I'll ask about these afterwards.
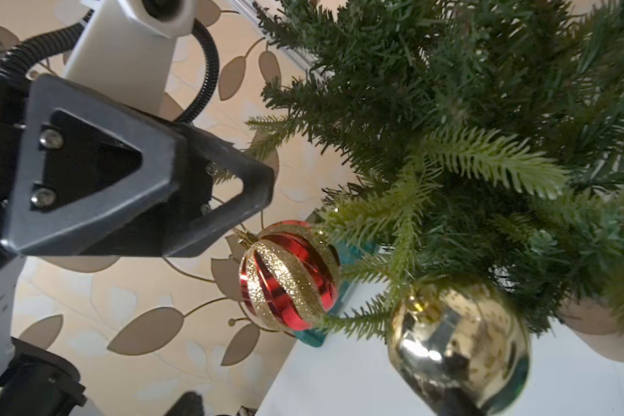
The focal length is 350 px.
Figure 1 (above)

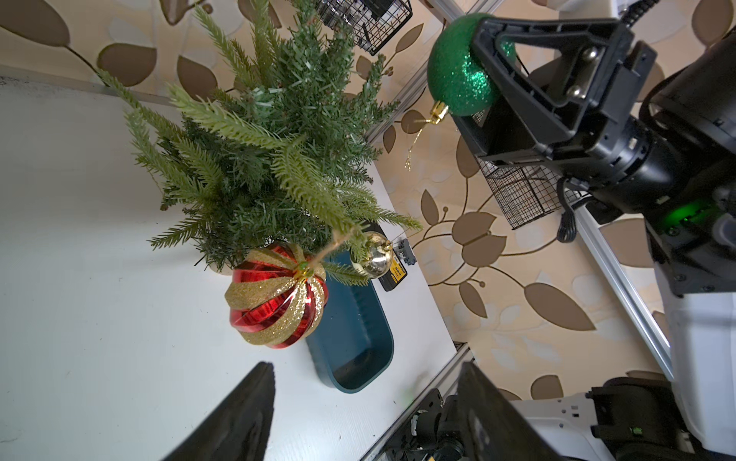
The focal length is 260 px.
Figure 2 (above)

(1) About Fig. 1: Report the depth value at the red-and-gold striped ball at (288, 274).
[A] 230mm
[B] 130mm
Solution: A
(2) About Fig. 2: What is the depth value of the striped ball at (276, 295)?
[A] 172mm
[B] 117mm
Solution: A
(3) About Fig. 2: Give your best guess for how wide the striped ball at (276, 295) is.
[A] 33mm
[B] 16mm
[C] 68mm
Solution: C
